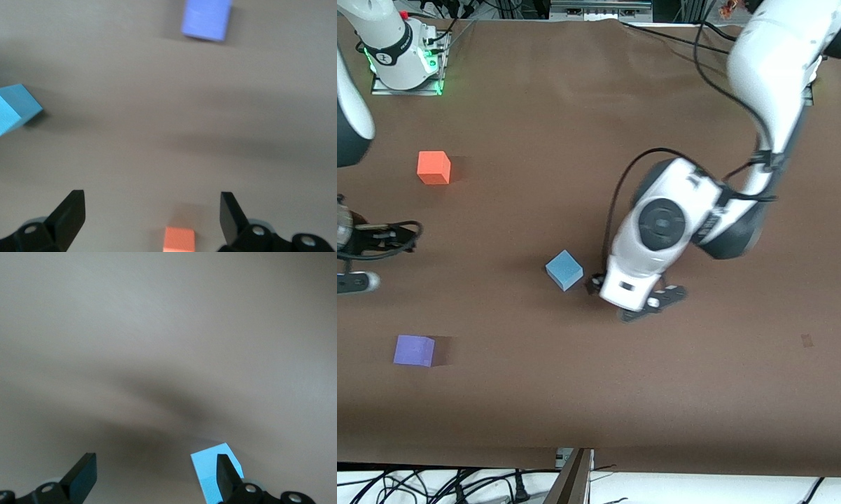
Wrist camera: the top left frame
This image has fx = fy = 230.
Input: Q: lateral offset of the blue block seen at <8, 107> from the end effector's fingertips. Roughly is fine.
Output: 10 inches left.
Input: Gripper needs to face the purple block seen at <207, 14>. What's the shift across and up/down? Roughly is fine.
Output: 3 inches right / 7 inches up.
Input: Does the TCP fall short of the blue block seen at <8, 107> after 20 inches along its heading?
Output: Nope.
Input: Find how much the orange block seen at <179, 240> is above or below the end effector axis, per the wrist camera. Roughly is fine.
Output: 9 inches down.
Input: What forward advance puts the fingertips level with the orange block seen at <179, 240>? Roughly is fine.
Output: 11 inches.
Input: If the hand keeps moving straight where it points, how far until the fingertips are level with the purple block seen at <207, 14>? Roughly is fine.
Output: 7 inches.
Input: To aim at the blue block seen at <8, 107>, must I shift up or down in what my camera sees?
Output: Up.
